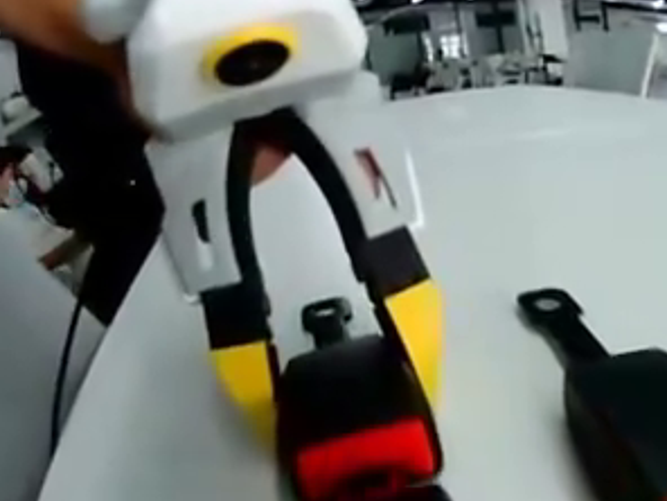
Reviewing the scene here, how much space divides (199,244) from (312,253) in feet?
0.642

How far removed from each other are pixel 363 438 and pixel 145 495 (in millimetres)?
103

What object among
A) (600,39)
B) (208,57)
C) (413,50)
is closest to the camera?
(208,57)

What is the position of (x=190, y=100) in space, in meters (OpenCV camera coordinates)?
(-0.043, -0.047, 0.137)

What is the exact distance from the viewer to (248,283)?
17.0cm

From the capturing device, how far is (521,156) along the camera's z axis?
53.7cm

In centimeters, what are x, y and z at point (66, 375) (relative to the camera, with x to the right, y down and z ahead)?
(-18.1, 7.2, 27.7)

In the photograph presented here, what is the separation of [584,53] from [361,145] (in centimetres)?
166.9

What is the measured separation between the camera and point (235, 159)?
0.175 metres

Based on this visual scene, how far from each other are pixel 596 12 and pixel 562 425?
21.677 ft

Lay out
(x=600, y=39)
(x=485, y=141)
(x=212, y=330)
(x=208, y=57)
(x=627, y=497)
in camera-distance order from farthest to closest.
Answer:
(x=600, y=39), (x=485, y=141), (x=212, y=330), (x=208, y=57), (x=627, y=497)

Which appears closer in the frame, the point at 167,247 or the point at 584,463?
the point at 584,463

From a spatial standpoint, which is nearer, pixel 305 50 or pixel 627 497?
pixel 627 497

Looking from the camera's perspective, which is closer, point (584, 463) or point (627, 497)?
point (627, 497)

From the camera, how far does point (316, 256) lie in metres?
0.359

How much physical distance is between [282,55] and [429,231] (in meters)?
0.244

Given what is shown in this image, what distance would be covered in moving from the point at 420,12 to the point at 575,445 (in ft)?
21.183

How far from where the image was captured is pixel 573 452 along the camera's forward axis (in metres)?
0.137

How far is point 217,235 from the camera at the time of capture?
0.172 metres

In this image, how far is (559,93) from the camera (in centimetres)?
118.3

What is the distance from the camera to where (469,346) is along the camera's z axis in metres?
0.209

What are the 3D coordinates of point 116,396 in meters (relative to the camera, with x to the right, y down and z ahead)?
(-0.127, 0.076, 0.246)

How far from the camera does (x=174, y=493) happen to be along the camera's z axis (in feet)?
0.539
